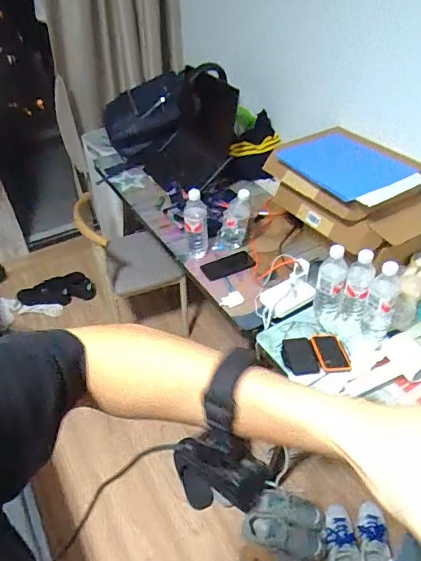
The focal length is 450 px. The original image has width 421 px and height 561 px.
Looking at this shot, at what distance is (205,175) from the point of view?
161.9cm

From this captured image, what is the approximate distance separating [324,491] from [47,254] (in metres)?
1.78

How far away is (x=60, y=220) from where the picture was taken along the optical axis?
278.4 centimetres

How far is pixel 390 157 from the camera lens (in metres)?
1.36

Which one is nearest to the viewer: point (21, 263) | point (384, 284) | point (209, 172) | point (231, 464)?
point (231, 464)

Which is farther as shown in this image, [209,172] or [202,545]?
[209,172]

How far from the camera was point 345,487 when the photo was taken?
1543 mm

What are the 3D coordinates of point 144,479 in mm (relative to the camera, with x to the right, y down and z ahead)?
(-229, 690, 1561)

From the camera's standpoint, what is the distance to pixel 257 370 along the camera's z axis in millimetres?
326

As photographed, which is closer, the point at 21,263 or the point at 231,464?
the point at 231,464

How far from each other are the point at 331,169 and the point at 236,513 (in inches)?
44.87

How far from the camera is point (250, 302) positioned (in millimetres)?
1262

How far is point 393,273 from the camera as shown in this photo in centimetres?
101.3

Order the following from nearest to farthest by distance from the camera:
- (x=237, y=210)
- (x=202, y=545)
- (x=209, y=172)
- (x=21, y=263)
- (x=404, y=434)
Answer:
(x=404, y=434) < (x=237, y=210) < (x=202, y=545) < (x=209, y=172) < (x=21, y=263)

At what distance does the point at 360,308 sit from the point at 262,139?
31.84 inches

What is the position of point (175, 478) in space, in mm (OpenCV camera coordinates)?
(-122, 685, 1566)

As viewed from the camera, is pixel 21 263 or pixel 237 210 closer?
pixel 237 210

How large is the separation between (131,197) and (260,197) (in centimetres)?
48.3

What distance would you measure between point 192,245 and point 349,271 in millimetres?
483

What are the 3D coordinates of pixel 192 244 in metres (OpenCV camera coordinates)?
(-0.056, -0.109, 1.371)

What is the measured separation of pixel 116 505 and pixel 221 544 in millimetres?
375

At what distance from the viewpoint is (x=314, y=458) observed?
5.297 feet

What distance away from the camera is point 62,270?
2.47 m
